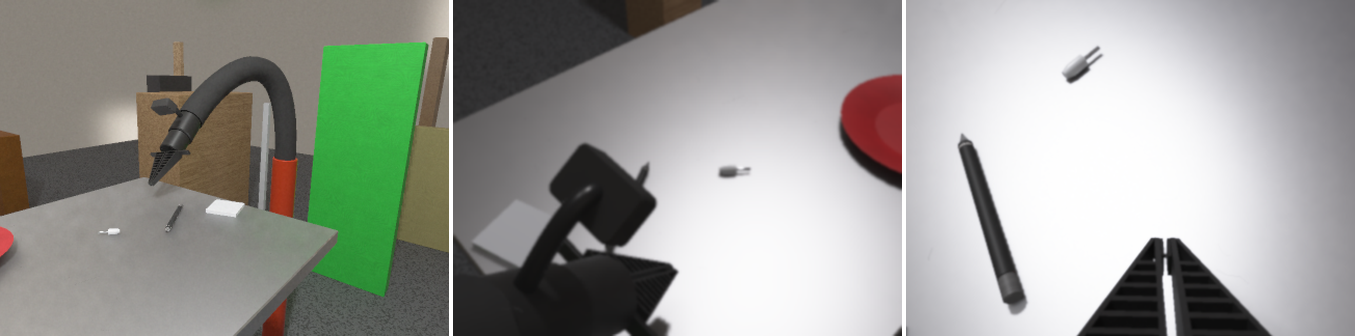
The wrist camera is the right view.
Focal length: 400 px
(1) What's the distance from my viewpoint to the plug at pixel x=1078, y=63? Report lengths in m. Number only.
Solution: 0.311
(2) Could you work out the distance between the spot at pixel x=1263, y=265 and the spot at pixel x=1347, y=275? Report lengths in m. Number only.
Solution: 0.040
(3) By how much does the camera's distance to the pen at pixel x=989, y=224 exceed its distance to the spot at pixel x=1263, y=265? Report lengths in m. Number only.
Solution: 0.037
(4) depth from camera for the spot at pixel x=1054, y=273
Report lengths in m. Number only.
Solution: 0.229
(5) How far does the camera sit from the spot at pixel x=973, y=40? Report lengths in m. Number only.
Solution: 0.376
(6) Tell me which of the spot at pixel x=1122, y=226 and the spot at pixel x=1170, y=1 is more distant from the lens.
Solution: spot at pixel x=1170, y=1
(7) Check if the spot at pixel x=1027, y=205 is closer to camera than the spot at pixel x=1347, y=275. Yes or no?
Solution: no
